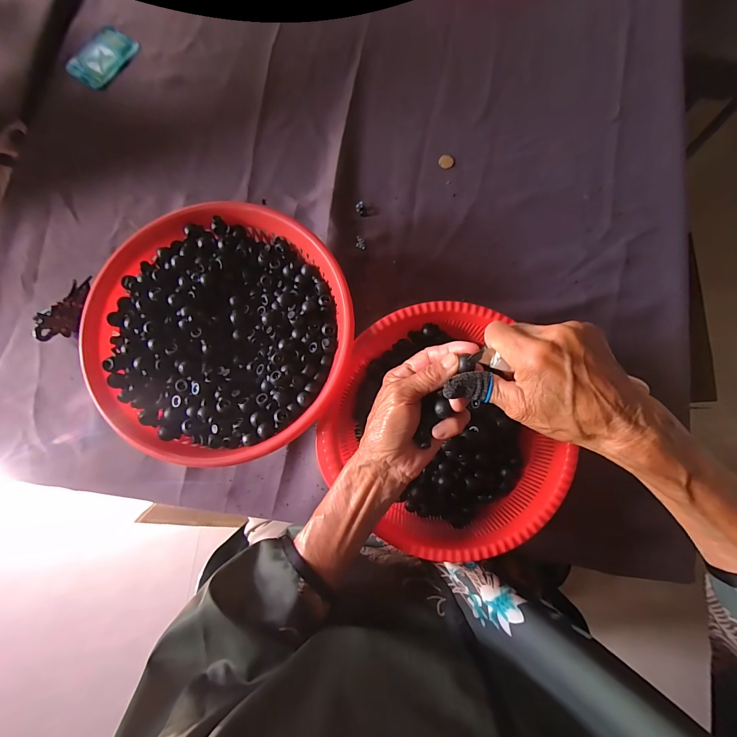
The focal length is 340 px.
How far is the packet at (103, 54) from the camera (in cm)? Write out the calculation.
Endpoints: (124, 34), (79, 82)
Actual span ≈ 9.6 cm
Span in pixels = √((124 − 79)² + (82 − 34)²) = 66 px
Depth = focal length × actual span ÷ span in pixels = 340 × 9.6 ÷ 66 = 49.5 cm
